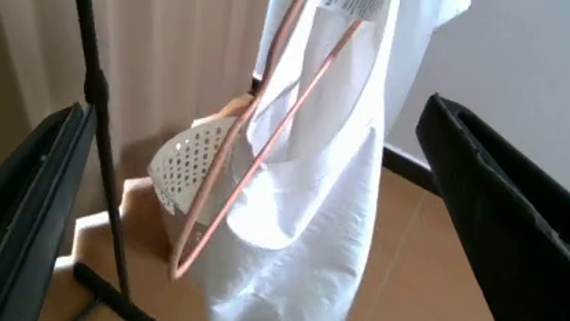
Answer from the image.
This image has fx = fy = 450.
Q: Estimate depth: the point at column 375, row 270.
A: 4.5ft
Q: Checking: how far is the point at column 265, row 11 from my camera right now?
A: 4.3ft
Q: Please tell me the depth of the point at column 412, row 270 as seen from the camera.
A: 4.6ft
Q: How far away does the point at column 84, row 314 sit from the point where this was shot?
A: 3.7ft
